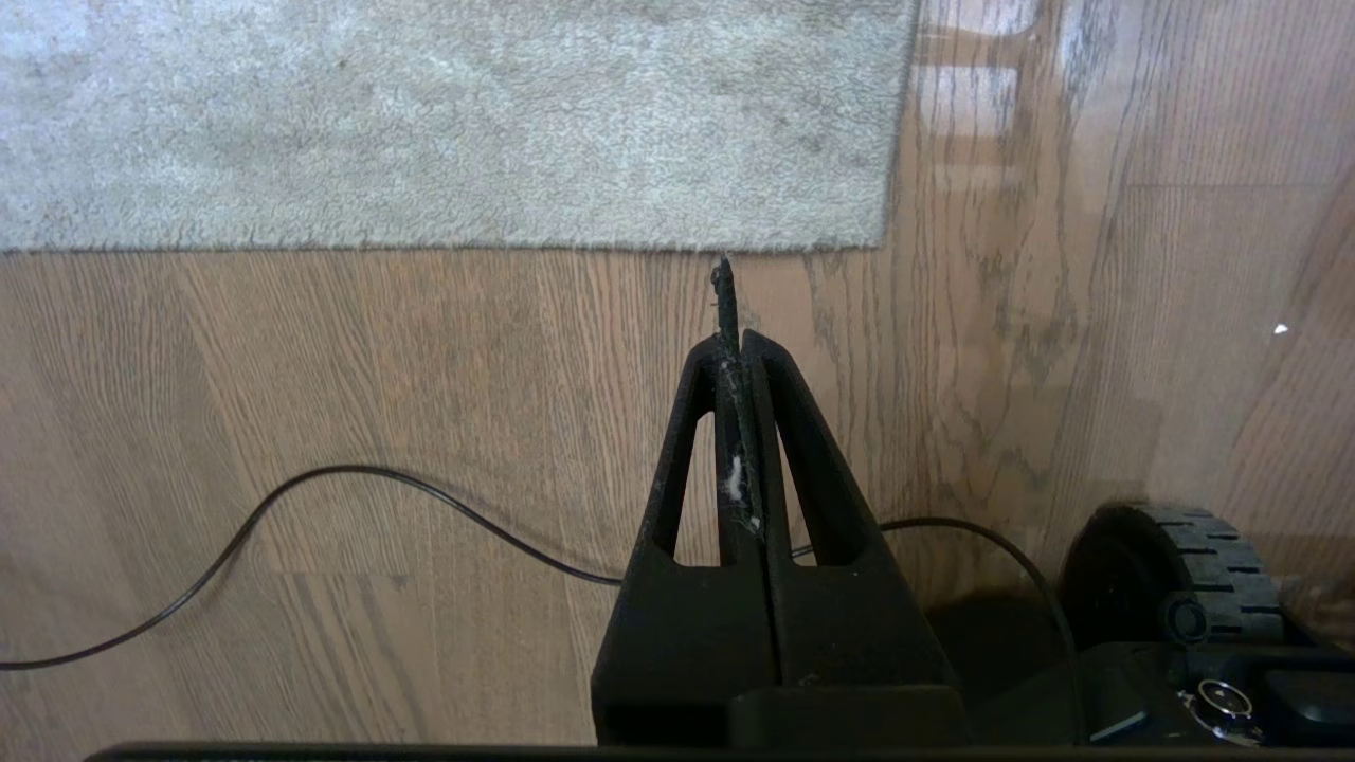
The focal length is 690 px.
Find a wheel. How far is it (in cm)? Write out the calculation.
Location: (1155, 557)
Opposite edges: (1061, 577), (1265, 572)
Size in pixels = sqrt((1265 - 1061)^2 + (577 - 572)^2) = 204 px
Physical size: about 13.9 cm
Distance = focal length * physical size / size in pixels = 690 * 13.9 / 204 = 47.0 cm
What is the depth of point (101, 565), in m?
0.591
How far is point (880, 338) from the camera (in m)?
0.481
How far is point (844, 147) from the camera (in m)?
0.411
